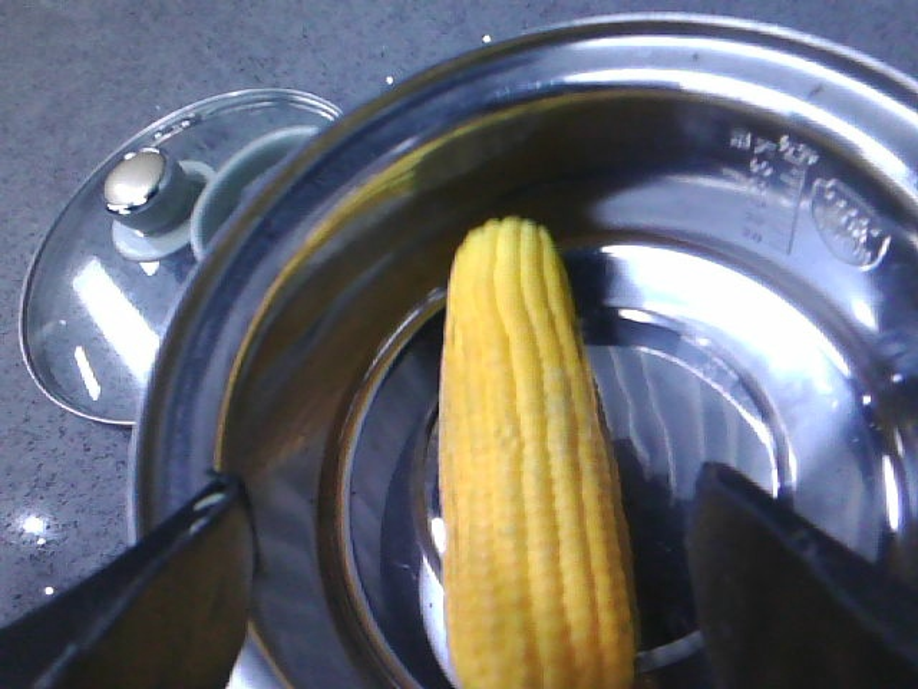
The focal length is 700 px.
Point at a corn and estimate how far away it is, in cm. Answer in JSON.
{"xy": [537, 560], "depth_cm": 19.0}
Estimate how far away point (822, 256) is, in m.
0.217
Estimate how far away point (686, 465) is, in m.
0.255
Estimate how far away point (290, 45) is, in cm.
52.3
